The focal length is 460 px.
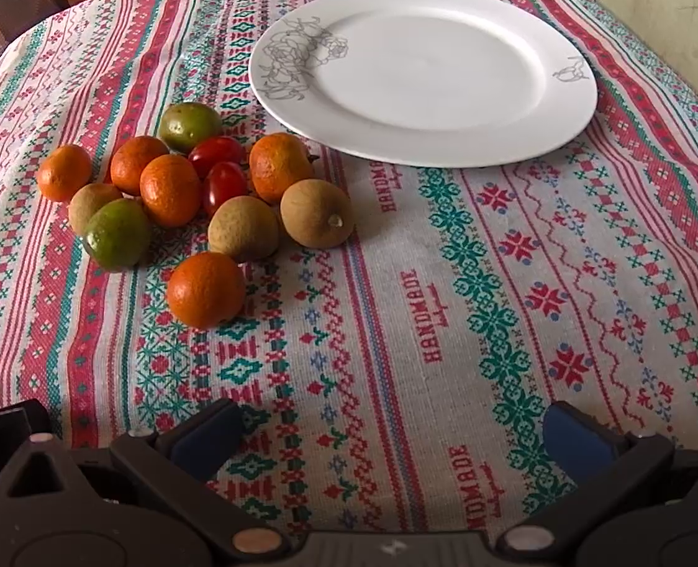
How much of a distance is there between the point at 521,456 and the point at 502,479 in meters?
0.01

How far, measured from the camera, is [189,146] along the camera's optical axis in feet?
0.70

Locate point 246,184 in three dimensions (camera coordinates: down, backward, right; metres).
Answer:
(-0.045, -0.202, -0.046)

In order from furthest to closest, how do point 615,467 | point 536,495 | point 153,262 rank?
point 153,262, point 536,495, point 615,467

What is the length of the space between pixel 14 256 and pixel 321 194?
0.17m

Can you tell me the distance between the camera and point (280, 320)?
172 mm

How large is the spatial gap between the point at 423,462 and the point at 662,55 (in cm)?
35.1

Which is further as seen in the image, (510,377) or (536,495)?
(510,377)

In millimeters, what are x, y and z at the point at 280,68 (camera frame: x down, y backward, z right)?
(-123, -244, -41)

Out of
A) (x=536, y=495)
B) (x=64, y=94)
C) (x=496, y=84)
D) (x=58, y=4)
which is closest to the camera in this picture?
(x=536, y=495)

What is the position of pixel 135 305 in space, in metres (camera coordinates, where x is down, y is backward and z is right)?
(0.009, -0.182, -0.091)

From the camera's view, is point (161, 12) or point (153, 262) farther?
point (161, 12)

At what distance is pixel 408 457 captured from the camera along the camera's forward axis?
0.14 m

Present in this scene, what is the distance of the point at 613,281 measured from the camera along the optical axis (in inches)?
6.74

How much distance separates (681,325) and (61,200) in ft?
1.01

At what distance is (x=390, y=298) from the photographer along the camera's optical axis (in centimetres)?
17.5

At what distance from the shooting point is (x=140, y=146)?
0.657 feet

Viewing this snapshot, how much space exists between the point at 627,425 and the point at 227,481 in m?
0.14

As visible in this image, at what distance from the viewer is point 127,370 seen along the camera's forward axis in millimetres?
164

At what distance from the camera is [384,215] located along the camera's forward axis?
197 millimetres

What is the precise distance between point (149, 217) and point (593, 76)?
0.26 m

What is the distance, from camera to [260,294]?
181mm
